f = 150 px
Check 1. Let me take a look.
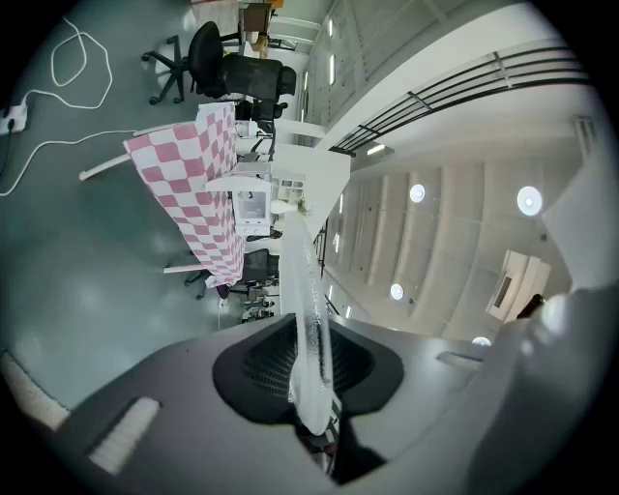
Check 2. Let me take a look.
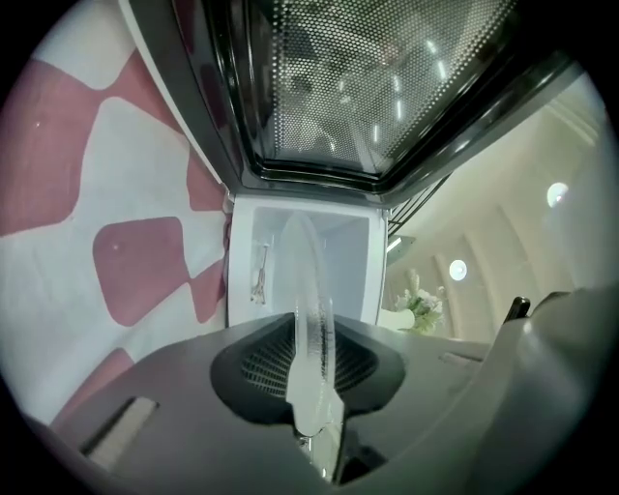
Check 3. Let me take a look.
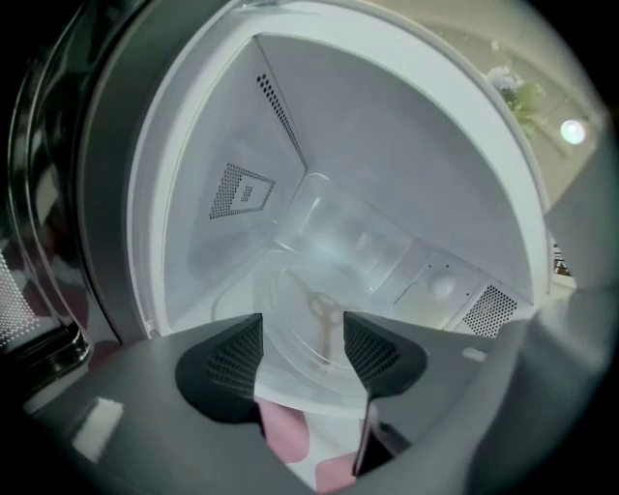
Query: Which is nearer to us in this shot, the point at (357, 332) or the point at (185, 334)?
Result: The point at (185, 334)
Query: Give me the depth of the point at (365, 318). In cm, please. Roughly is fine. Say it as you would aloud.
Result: Eight centimetres
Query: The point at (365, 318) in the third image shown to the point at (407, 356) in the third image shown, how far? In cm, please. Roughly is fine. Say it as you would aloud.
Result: Four centimetres
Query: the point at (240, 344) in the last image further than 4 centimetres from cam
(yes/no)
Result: Yes
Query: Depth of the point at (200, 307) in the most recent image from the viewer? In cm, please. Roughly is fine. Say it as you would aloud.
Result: Twelve centimetres
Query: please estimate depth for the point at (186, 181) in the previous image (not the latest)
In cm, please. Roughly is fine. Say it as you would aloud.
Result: Eleven centimetres
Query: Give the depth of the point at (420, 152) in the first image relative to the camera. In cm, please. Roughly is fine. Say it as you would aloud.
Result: Two hundred seventy-six centimetres
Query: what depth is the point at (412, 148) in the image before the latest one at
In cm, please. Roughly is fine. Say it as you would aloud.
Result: Ten centimetres
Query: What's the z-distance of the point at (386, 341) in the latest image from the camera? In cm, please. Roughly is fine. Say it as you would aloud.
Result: Five centimetres
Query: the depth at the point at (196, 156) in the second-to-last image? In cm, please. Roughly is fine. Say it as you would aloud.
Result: Eleven centimetres
